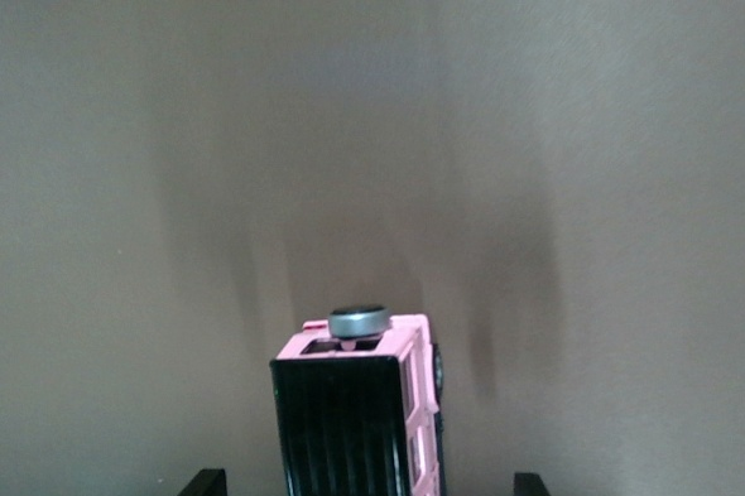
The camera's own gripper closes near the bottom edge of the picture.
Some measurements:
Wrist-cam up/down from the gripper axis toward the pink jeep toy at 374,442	up
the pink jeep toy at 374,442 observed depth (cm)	15
